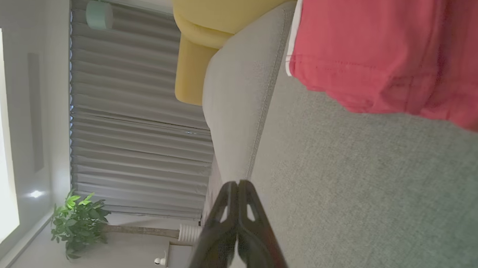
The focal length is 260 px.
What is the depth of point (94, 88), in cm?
346.5
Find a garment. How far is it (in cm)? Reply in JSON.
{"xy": [402, 51], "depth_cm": 10.1}
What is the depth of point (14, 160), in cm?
297.1
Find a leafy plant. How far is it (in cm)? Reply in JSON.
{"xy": [78, 218], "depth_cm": 316.7}
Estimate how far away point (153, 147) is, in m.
3.838
